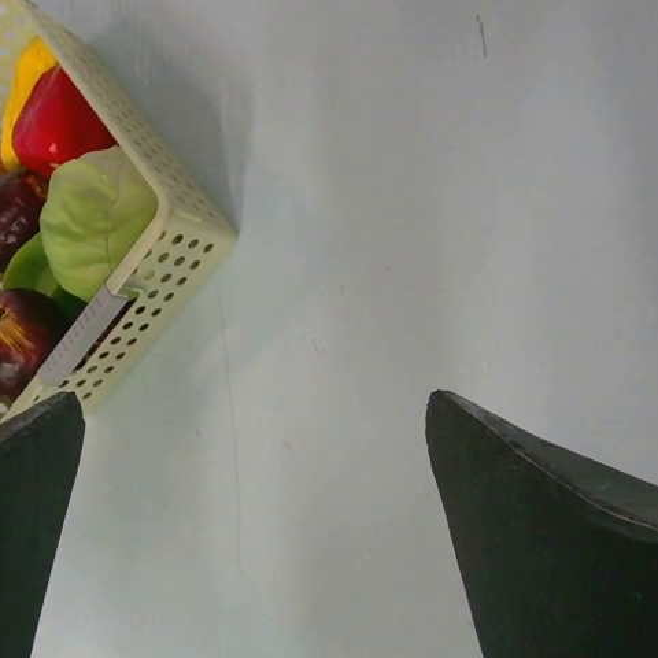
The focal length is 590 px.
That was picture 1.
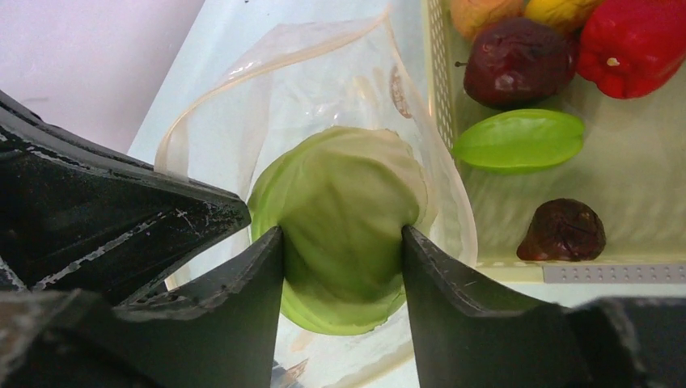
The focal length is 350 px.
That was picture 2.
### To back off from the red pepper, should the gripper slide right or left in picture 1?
Right.

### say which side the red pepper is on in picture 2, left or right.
Right.

